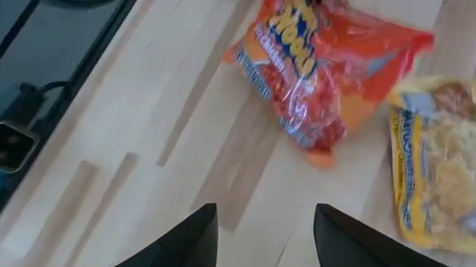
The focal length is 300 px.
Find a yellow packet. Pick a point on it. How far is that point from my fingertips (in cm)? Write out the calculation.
Where the fingertips would meet: pixel (268, 217), depth ~ 10.9 cm
Yellow packet: pixel (462, 174), depth ~ 20.1 cm
Ahead = object depth - fingertip depth = 20.1 - 10.9 = 9.2 cm
Right of the fingertips ~ 14.1 cm
Down from the fingertips ~ -1.3 cm
Distance = sqrt(ahead**2 + right**2 + down**2) = sqrt(9.2**2 + 14.1**2 + (-1.3)**2) = 16.9 cm
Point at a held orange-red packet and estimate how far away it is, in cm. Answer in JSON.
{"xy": [328, 63], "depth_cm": 20.9}
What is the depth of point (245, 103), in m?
0.288
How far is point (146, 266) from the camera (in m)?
0.062
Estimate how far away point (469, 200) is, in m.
0.198
